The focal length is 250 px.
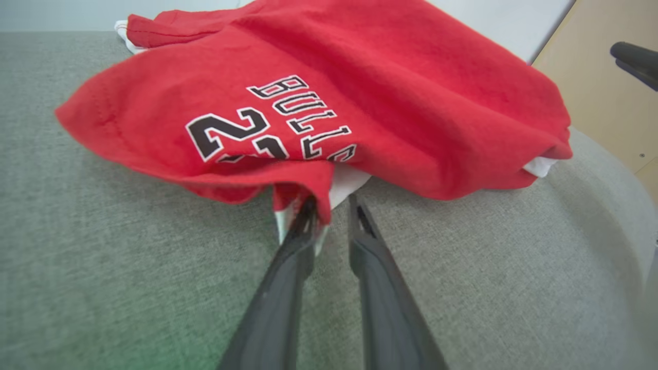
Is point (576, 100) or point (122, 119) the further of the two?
point (576, 100)

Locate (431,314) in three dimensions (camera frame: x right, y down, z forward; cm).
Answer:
(4.4, 5.8, 10.5)

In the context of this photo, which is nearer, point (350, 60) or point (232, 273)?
point (232, 273)

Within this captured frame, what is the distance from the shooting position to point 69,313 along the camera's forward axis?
0.238 feet

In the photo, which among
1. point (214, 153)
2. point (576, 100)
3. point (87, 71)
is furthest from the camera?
point (576, 100)

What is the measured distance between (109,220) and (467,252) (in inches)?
6.52

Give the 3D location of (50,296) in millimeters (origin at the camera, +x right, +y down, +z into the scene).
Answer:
(-87, 38, 74)

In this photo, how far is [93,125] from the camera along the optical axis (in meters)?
0.09

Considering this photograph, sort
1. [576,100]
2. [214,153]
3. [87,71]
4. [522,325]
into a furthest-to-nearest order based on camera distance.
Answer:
[576,100], [87,71], [522,325], [214,153]

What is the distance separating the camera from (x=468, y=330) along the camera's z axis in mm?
105

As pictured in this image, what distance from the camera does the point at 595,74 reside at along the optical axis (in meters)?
0.88

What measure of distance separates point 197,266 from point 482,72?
166mm

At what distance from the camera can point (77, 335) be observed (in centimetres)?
7.0

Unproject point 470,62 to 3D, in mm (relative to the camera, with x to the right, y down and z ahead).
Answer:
(78, -62, 133)

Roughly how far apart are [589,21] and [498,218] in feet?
4.28

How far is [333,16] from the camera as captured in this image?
5.04 inches

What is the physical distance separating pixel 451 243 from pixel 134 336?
5.50 inches

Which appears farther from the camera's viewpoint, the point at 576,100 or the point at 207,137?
the point at 576,100

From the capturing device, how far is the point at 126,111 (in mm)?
94

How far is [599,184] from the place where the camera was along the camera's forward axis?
0.25 meters

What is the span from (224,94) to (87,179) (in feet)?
0.23

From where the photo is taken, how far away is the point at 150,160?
9.3cm

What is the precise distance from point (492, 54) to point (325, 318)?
0.15 meters
